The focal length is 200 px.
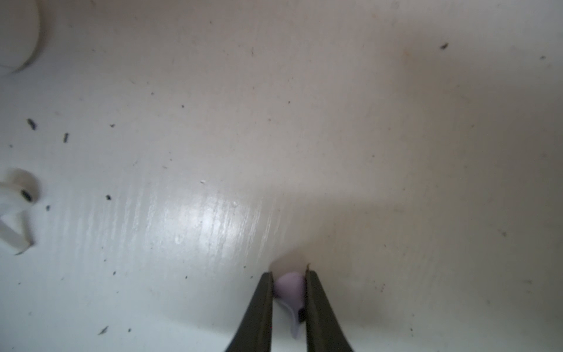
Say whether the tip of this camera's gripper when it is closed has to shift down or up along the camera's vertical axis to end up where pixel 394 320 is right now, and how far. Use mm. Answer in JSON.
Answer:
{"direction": "down", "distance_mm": 21}

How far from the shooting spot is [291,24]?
0.085m

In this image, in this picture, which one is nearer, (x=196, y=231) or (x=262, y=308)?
(x=262, y=308)

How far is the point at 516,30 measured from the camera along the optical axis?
0.086 m

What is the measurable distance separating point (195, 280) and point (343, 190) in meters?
0.084

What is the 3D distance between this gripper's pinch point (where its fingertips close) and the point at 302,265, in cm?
1.1

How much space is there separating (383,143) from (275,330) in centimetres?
10.2

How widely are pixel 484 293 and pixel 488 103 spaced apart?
0.086 m

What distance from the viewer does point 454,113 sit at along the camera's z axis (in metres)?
0.089

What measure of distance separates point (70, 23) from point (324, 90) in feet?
0.370

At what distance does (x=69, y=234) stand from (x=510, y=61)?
215mm

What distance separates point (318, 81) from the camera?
0.288ft

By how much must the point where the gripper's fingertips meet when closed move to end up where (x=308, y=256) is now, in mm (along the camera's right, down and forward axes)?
(11, -11, 3)

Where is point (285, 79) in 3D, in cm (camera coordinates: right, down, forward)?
(-0.1, -3.8, 8.7)

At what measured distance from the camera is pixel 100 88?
0.286 feet

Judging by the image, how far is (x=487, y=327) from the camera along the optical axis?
100 millimetres

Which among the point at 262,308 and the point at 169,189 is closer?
the point at 262,308

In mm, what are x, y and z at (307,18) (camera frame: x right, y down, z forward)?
(8, -62, 85)

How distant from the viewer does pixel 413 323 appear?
0.100 m

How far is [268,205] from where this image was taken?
3.70 inches

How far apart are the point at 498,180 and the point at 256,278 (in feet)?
0.405

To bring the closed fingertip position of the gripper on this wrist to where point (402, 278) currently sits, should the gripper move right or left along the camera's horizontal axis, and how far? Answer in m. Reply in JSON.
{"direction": "right", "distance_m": 0.057}

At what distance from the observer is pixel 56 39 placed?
0.280 feet

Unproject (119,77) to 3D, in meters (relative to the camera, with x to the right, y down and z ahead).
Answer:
(-0.074, -0.038, 0.087)
